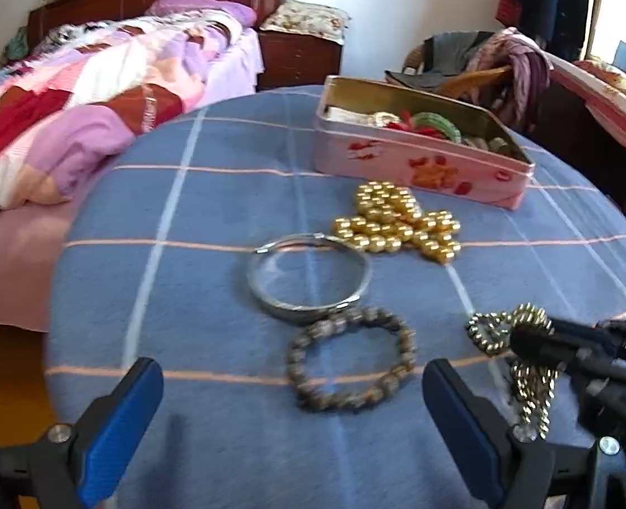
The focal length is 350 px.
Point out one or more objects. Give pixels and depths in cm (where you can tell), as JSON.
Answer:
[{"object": "bed", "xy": [48, 138], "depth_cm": 40.9}, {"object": "brown bead bracelet", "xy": [351, 362]}, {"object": "gold bead necklace", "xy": [398, 225]}, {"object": "chair", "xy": [475, 81], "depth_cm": 99.6}, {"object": "blue checked cloth", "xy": [216, 474], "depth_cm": 10.3}, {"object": "silver bangle", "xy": [308, 281]}]

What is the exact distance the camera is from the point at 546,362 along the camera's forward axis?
0.131 m

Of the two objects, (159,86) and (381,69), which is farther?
(381,69)

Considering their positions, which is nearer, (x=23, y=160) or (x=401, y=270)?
(x=401, y=270)

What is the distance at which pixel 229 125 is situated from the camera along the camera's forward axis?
31.2 centimetres

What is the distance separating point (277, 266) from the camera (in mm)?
197

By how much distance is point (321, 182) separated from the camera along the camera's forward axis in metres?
0.267

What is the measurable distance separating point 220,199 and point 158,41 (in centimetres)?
84.2

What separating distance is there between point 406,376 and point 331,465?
0.056 meters

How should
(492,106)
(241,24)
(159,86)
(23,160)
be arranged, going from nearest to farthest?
(23,160) → (159,86) → (492,106) → (241,24)

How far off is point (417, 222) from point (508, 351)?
0.102 m

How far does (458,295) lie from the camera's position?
19.4 cm

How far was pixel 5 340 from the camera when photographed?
0.669 metres

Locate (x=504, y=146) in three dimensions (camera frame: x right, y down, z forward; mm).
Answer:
(190, -107, 290)

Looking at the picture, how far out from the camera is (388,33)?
80.54 inches

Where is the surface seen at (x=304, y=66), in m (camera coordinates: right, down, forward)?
(-0.037, -1.171, 1.906)

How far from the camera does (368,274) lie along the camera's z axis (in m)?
0.194

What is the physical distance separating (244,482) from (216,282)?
105 mm
